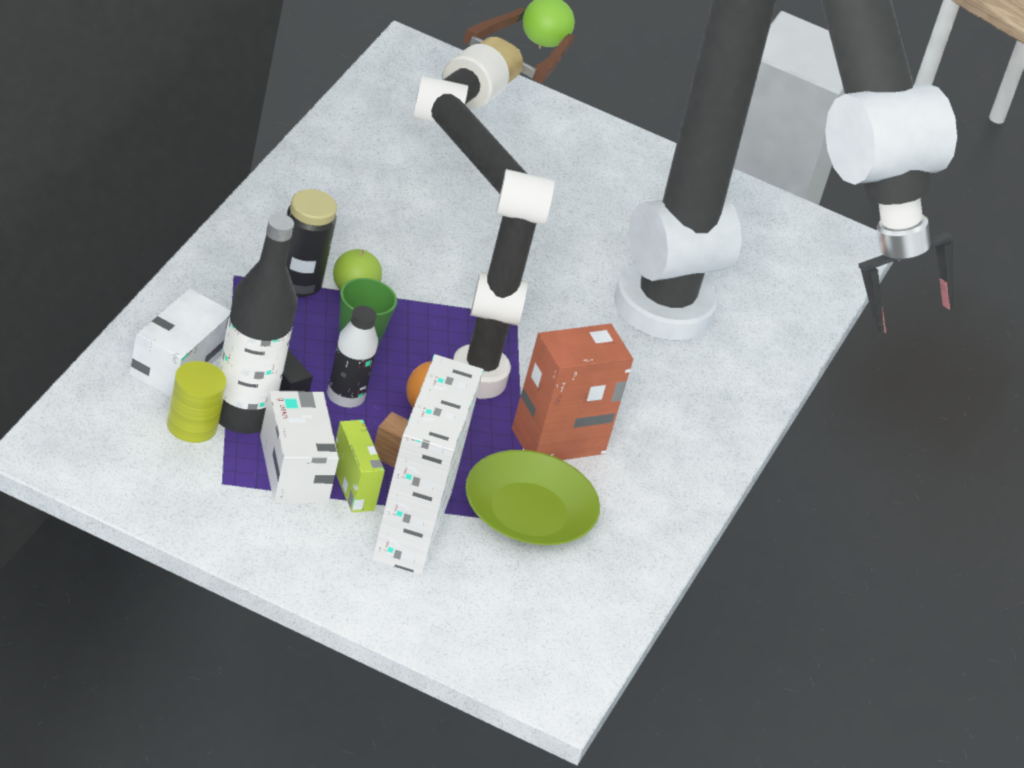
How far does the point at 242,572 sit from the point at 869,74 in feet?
3.013

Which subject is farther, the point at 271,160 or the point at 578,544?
the point at 271,160

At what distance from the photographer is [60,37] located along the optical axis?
13.741ft

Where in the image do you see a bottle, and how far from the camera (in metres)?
[258,332], 4.052 metres

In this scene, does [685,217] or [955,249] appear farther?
[955,249]

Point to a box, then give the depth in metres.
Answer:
(299, 447), 4.046 metres

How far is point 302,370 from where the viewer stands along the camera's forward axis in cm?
422.3

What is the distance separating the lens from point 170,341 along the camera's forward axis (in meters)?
4.155

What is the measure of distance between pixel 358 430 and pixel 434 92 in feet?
1.561

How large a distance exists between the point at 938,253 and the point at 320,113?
105.8cm

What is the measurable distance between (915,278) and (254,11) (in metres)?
1.451

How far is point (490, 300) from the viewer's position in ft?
13.788

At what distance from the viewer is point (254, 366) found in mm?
4087

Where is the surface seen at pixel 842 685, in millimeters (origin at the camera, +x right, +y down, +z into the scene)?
(482, 440, 5017)

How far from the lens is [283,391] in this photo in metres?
4.115

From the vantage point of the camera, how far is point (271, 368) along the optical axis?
4.097 metres

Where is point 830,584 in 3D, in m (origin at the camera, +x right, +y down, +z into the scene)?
(0.480, 0.302, 5.176)

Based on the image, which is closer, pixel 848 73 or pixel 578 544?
pixel 848 73

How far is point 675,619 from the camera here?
16.570 feet
